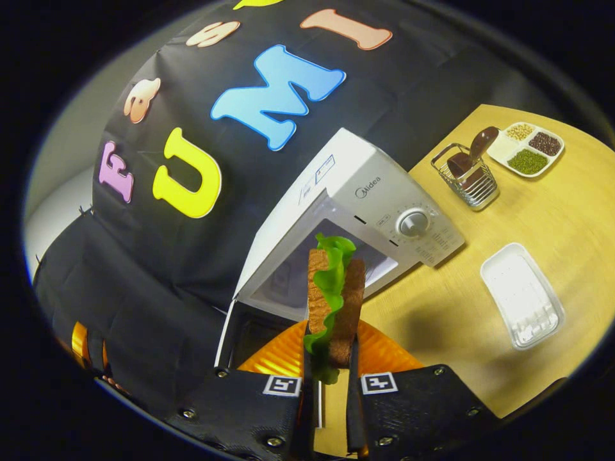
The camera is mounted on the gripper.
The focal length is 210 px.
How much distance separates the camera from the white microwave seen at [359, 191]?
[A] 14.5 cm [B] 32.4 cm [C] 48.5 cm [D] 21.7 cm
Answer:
D
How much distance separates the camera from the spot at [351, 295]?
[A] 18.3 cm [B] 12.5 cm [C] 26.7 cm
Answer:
B
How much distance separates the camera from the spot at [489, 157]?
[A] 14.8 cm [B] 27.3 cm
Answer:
B
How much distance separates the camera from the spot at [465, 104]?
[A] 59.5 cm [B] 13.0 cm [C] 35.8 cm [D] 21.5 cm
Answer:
C
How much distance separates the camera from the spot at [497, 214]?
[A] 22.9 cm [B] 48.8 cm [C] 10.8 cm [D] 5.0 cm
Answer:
A
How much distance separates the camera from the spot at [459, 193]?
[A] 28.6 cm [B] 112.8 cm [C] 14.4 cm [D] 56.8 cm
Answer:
A
